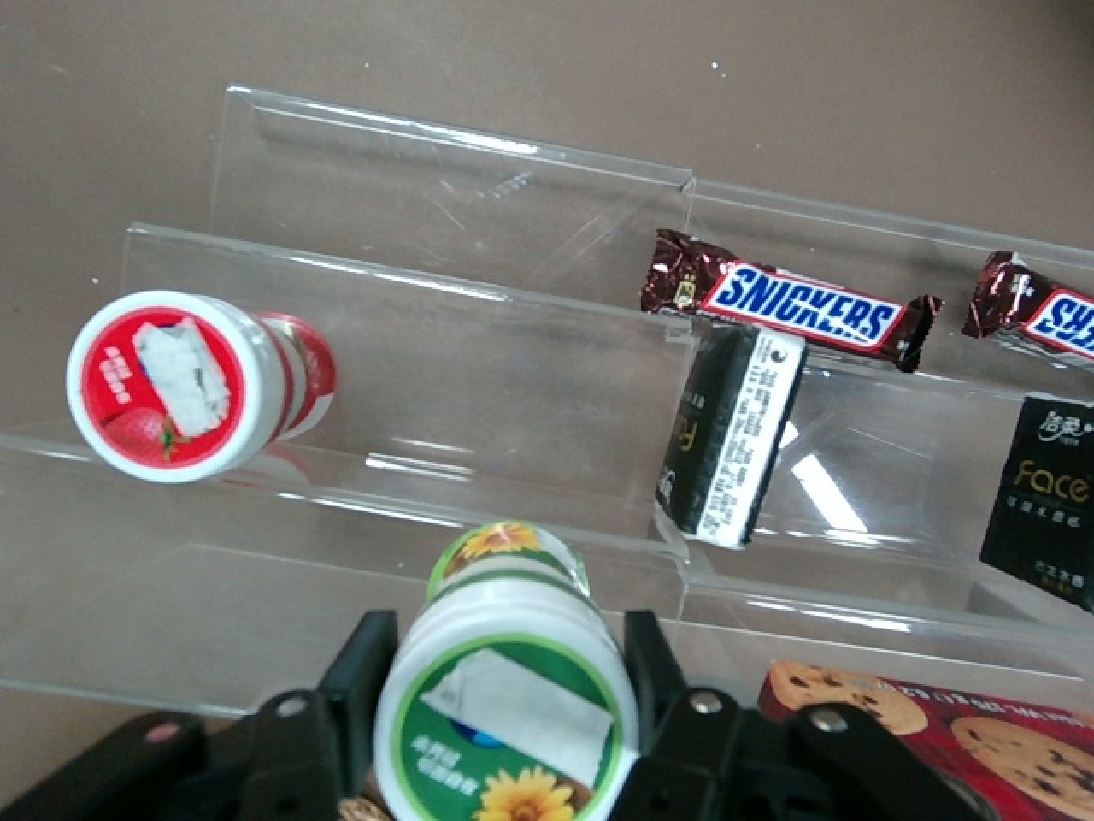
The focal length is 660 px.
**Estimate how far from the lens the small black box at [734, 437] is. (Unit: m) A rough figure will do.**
0.22 meters

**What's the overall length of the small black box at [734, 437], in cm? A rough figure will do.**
8 centimeters

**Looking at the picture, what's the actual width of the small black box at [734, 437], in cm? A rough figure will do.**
4 centimeters

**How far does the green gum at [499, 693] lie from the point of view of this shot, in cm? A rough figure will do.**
12 centimeters

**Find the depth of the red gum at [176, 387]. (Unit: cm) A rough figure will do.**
18 centimeters

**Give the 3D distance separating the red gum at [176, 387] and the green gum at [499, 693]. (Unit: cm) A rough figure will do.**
13 centimeters

